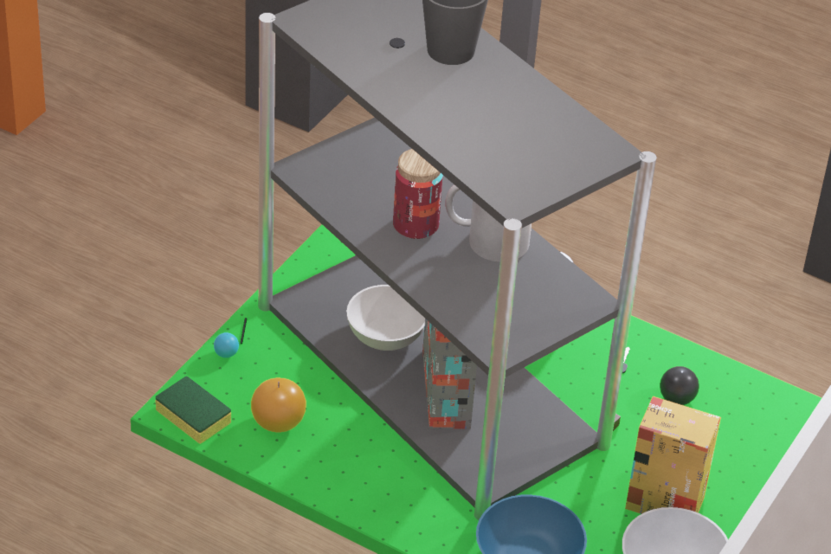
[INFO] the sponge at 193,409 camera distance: 3.1 metres
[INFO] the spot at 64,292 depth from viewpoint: 4.3 metres
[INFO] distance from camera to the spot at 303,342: 3.3 metres
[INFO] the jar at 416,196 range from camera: 3.0 metres
